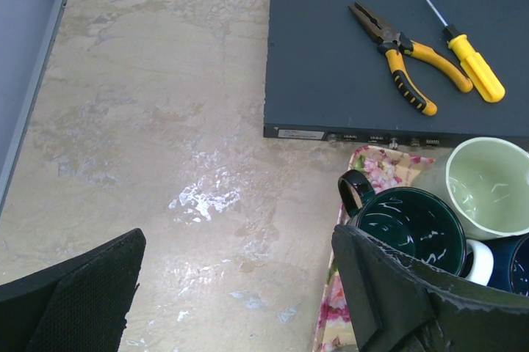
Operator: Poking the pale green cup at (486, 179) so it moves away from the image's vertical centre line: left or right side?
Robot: Left.
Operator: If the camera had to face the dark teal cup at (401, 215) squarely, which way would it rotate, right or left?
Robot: Right.
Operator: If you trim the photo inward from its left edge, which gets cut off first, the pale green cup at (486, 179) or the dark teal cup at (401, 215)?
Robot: The dark teal cup.
